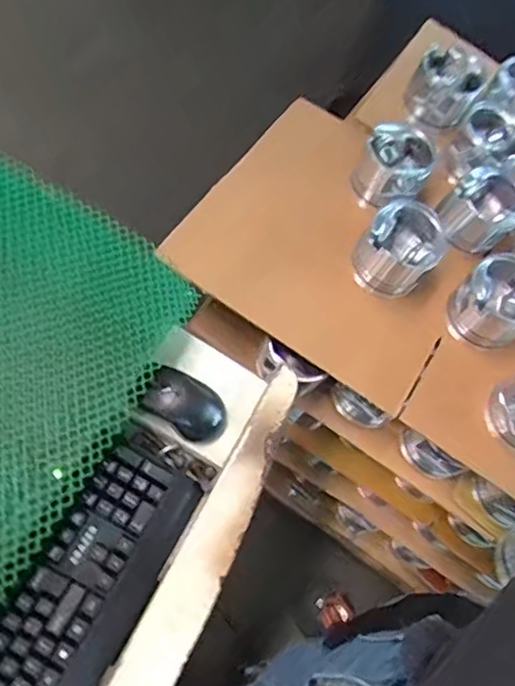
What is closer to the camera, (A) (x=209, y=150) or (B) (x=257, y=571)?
(B) (x=257, y=571)

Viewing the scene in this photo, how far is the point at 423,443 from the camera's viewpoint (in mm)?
891

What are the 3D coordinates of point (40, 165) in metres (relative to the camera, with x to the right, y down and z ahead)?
(-0.803, -0.654, 2.252)

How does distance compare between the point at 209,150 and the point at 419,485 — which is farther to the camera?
the point at 209,150

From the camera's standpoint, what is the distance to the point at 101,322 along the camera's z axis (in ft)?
2.06

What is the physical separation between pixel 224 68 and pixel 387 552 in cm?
124.6

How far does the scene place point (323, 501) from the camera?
1.19 metres

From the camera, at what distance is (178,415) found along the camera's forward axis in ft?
2.15

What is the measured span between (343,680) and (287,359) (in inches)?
18.95

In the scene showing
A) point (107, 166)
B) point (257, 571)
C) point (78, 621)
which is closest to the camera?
point (78, 621)

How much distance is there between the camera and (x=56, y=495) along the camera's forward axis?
0.55 m

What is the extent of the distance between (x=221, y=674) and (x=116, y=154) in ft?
5.33

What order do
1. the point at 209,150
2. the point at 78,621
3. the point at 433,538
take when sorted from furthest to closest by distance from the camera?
the point at 209,150 > the point at 433,538 > the point at 78,621

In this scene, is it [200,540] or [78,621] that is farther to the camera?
[200,540]

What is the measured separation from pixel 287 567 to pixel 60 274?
0.91 meters

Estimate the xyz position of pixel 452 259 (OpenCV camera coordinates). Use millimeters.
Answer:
(297, -128, 947)

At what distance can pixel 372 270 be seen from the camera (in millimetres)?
895

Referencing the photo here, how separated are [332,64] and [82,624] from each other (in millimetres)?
1289

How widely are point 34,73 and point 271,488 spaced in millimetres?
1613

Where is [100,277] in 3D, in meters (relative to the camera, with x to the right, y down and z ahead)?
(-0.167, -0.069, 0.649)

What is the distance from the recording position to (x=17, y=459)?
553 mm

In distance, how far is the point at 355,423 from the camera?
0.95 meters

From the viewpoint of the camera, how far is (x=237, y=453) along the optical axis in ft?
2.25
